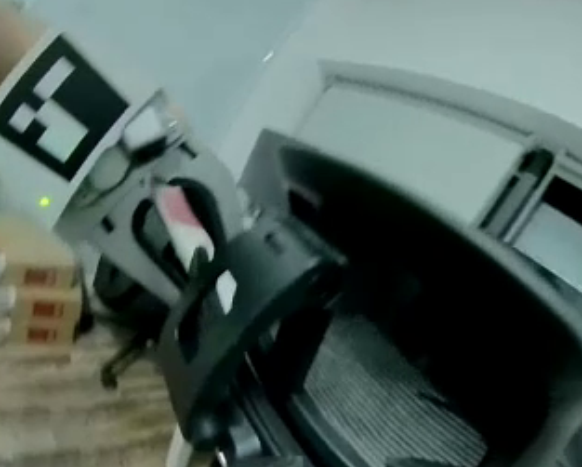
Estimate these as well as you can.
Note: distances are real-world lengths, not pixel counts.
Operator: Point (x=374, y=88) is how far from point (x=328, y=127)? No need to be exact. Reply in plain English.
Robot: Close to 36 centimetres.
Operator: From the camera's viewpoint, is point (x=486, y=177) closer in than point (x=328, y=127)? True or false?
Robot: true
Operator: Could you estimate how far point (x=263, y=73) is from the camera? No need to be exact. Reply in plain English.
Robot: Somewhere near 176 centimetres.
Operator: Point (x=465, y=151) is less than 150 centimetres from camera, true? True or false?
Robot: true
Operator: What is the Euclidean distance between point (x=369, y=88) and point (x=465, y=151)? No need to be exact. Reply in plain English.
Robot: Somewhere around 78 centimetres.
Operator: How far back is point (x=369, y=88) relative to point (x=406, y=105), as seen by the camera? No need to be exact. Reply in plain English.
Robot: It's 22 centimetres deeper.
Operator: Tell me the distance between the camera and point (x=374, y=88). No need to be exact. Reply in plain English.
Robot: 163 centimetres or so.
